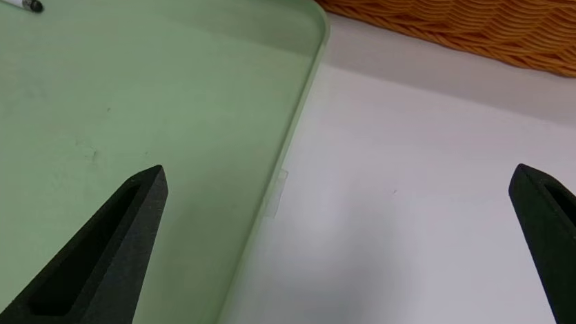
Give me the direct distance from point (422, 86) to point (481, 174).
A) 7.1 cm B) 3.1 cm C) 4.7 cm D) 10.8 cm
A
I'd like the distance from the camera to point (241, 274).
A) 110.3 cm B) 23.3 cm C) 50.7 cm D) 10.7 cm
B
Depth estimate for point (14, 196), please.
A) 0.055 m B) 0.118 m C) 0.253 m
C
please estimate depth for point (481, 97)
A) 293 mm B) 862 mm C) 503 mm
A
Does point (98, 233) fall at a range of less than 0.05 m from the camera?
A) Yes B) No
B
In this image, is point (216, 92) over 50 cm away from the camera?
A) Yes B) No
B
